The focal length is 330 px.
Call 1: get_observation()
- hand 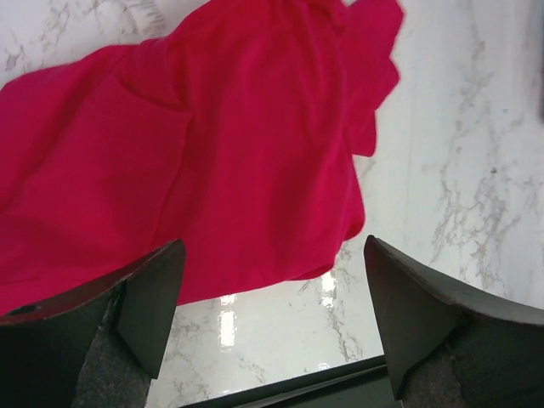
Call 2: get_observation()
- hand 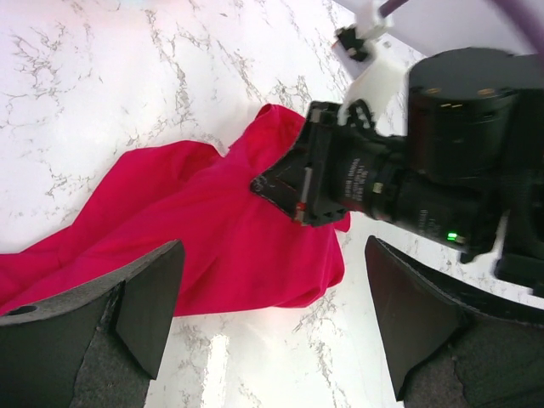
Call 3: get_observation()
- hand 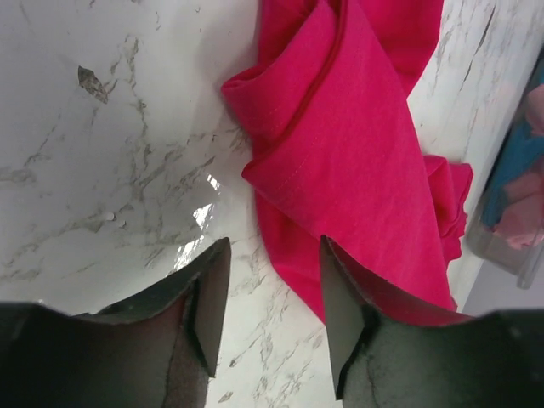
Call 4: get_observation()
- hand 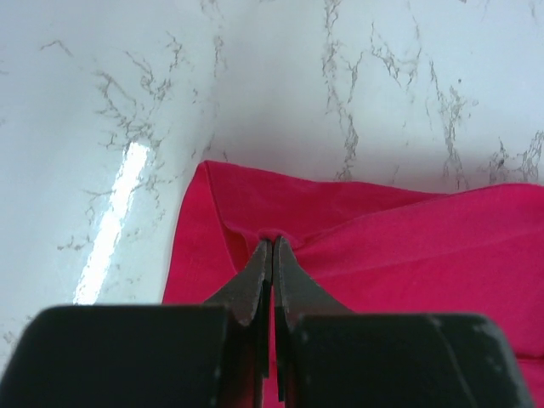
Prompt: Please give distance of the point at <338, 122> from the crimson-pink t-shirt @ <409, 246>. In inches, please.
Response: 4.7 inches

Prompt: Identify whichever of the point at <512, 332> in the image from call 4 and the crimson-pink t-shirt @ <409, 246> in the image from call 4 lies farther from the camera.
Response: the point at <512, 332> in the image from call 4

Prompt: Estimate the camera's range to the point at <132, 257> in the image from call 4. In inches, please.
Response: 8.9 inches

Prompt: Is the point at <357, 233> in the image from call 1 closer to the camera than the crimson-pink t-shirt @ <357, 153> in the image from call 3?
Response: no

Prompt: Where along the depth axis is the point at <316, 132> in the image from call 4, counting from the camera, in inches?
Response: 9.7 inches

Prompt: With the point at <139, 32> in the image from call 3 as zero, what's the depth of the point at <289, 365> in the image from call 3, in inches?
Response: 5.5 inches

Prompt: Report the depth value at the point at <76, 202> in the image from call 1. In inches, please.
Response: 9.0 inches

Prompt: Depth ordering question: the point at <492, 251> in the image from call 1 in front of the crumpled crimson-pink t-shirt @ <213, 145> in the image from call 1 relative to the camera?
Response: no

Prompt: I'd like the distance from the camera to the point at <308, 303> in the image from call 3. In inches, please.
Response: 8.3 inches

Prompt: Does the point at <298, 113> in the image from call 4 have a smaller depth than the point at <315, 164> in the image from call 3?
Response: no

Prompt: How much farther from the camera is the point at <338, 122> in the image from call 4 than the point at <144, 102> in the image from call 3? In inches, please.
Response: 5.2 inches

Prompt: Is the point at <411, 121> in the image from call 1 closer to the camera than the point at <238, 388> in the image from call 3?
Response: no

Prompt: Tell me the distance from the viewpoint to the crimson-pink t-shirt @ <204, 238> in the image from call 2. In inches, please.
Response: 14.0 inches

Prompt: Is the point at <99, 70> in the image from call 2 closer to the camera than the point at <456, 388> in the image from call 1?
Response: no

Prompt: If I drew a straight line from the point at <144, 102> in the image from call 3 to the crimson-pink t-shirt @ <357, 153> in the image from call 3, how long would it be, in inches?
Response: 4.0 inches

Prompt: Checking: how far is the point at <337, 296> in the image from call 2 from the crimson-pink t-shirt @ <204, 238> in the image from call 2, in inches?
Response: 7.9 inches

